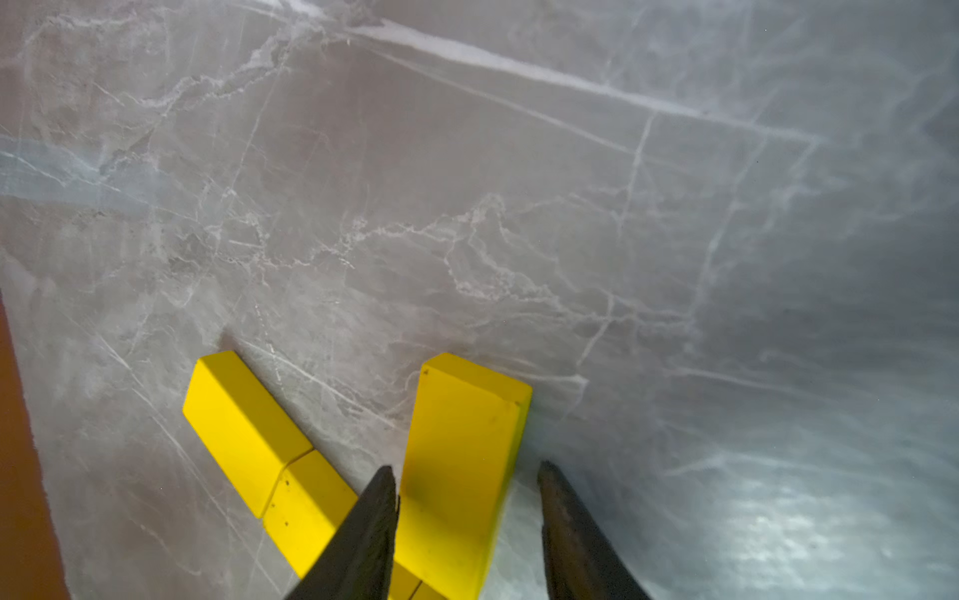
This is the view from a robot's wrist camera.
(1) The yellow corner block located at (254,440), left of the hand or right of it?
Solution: Left
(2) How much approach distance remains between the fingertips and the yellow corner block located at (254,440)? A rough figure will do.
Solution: Roughly 31 mm
